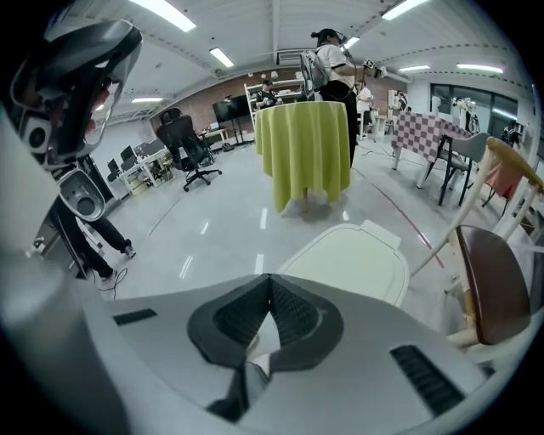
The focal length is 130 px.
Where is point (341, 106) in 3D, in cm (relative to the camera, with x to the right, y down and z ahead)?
(39.3, -60.5, 55.2)

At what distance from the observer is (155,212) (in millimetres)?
1426

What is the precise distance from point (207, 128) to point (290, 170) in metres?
5.042

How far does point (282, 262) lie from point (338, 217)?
52.2 cm

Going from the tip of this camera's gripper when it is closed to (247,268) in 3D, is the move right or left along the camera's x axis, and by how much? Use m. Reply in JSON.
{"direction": "left", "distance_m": 0.132}

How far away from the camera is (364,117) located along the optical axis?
8.103ft

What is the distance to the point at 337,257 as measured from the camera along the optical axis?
9.43 inches

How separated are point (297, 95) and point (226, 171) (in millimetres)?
3597

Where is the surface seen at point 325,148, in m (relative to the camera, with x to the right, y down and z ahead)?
(0.299, -0.359, 0.640)

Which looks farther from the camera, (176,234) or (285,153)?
(176,234)

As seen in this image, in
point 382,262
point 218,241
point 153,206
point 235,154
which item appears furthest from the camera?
point 235,154

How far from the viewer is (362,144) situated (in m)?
2.341

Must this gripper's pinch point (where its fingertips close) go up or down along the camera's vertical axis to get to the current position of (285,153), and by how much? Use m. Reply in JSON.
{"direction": "up", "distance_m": 0.402}

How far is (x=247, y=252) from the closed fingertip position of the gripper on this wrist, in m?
0.699

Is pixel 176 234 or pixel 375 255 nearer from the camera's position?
pixel 375 255

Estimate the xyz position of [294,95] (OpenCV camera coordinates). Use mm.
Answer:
(702, -3735, 3206)

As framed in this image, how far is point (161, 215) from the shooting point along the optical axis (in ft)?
4.398

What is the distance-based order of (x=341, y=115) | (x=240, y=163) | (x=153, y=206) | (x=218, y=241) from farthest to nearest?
(x=240, y=163) > (x=153, y=206) > (x=218, y=241) > (x=341, y=115)

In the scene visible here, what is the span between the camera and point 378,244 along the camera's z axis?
22.7 cm

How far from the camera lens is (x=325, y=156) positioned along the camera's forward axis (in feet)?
2.192

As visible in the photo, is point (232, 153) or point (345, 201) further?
point (232, 153)

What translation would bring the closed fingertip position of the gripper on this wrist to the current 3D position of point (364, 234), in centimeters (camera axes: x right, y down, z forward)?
(21.7, -0.3, 14.8)

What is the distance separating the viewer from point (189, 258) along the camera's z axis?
77.8cm

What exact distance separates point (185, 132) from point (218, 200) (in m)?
1.001

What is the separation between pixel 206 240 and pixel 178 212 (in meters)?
0.735

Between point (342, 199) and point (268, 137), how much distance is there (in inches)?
30.20

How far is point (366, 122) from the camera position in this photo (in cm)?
257.6
